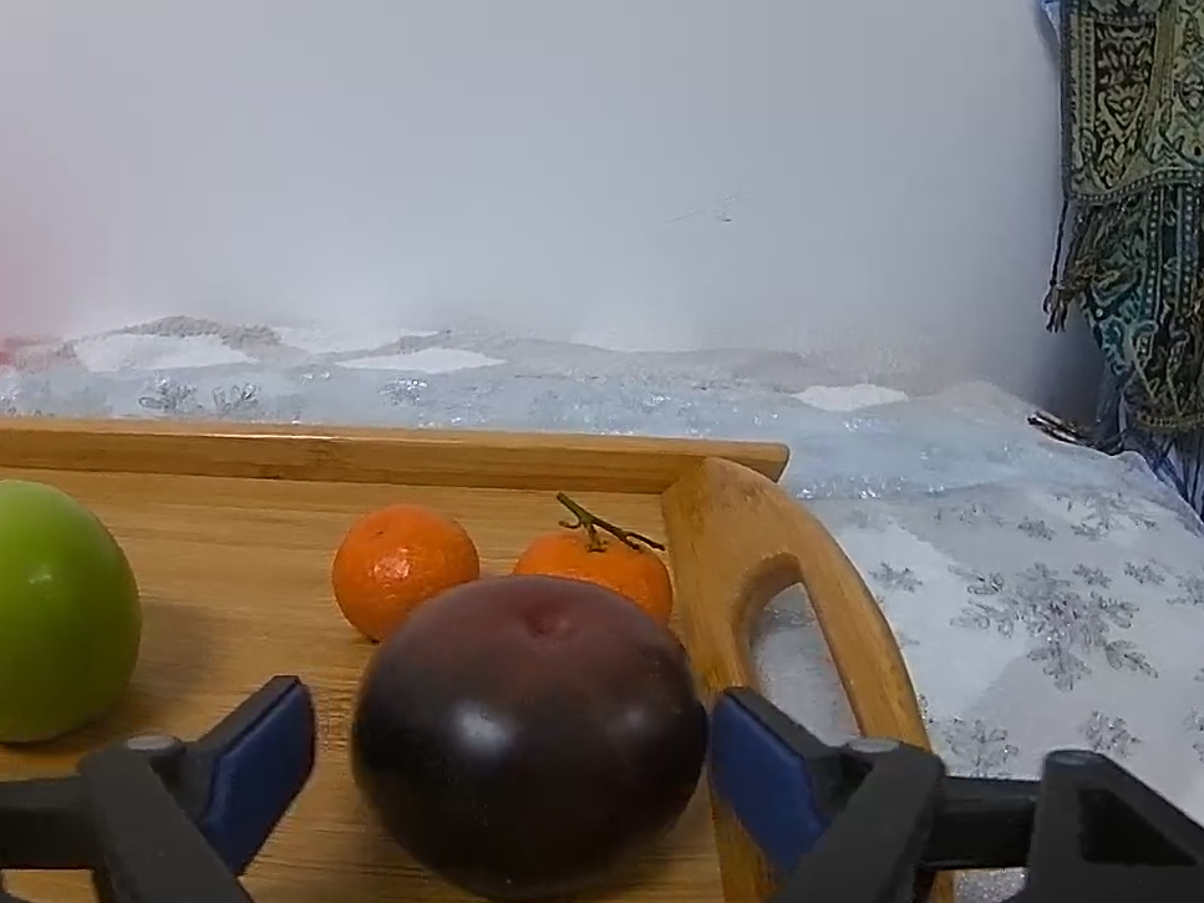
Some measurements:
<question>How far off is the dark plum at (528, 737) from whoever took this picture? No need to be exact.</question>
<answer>The depth is 14 centimeters.</answer>
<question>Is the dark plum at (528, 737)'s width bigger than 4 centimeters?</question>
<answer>yes</answer>
